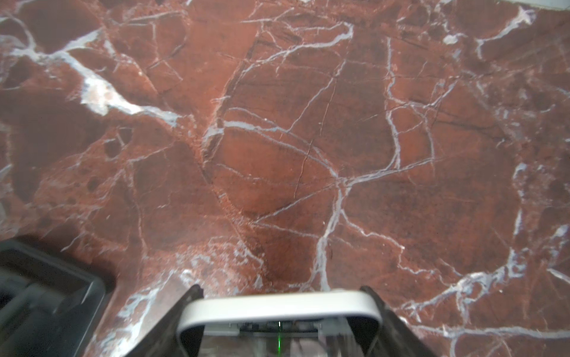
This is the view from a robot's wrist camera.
The distance from the camera to the surface at 40,111 is 132mm.
The photo places the surface at 310,224 at a depth of 149mm.
The surface at 385,129 appears at a camera distance of 155mm.
